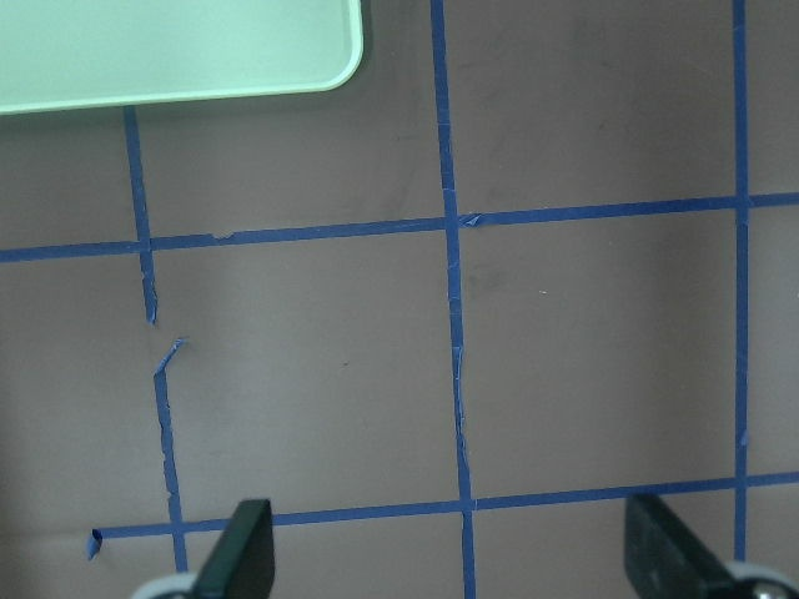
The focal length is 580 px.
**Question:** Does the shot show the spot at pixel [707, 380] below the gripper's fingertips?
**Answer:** no

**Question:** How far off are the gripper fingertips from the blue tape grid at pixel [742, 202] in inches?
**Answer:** 16.7 inches

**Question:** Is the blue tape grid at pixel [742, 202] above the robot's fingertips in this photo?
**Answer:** yes

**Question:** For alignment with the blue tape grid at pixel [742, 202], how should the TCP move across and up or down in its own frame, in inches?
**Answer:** right 10.2 inches, then up 4.1 inches

